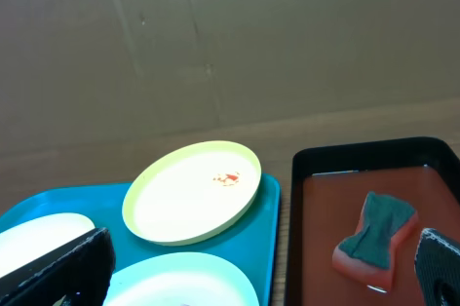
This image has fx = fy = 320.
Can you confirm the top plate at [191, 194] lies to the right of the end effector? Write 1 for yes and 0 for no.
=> 0
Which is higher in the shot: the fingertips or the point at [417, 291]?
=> The fingertips.
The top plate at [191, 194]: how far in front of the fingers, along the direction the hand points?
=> Roughly 28.5 centimetres.
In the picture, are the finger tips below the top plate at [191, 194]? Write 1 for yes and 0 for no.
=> 1.
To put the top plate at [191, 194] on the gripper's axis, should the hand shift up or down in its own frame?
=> Down.
